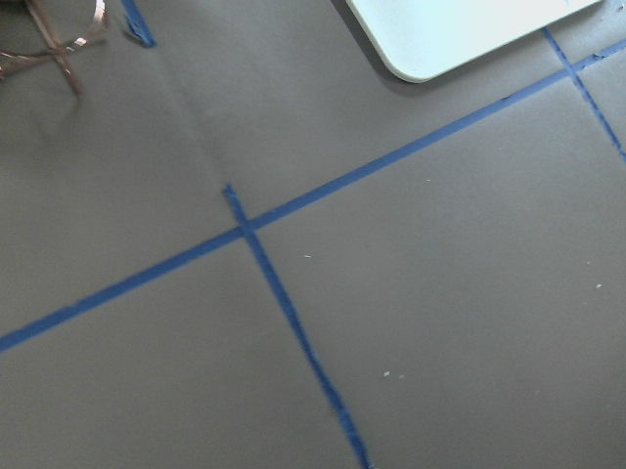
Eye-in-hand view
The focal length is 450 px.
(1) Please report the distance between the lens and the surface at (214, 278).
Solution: About 0.348 m.
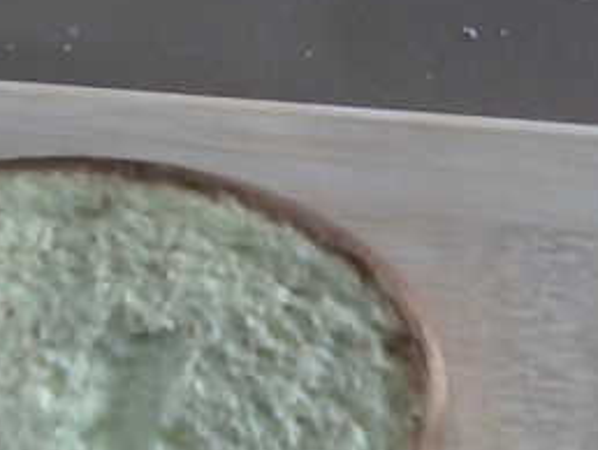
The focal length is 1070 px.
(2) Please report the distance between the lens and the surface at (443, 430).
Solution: About 0.180 m.
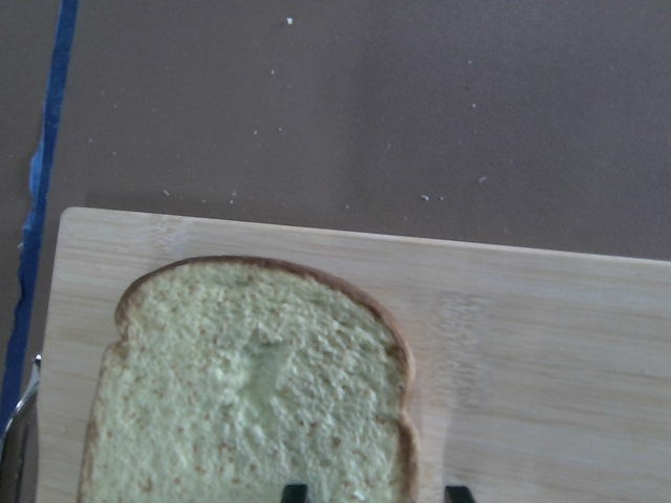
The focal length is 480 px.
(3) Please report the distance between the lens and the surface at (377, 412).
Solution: About 0.150 m.
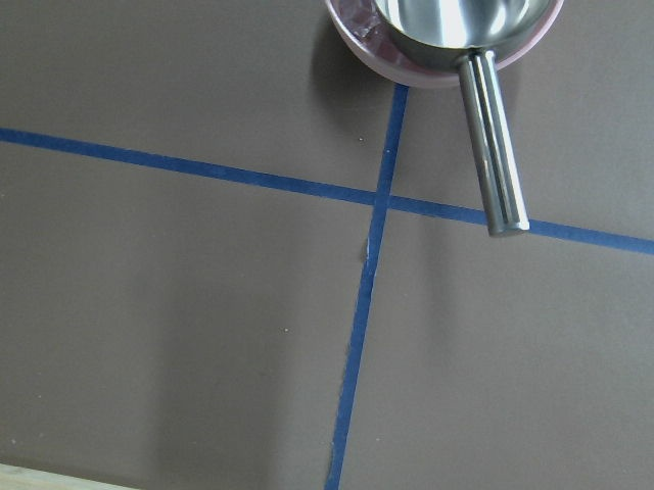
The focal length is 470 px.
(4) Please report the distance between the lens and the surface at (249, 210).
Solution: About 0.344 m.
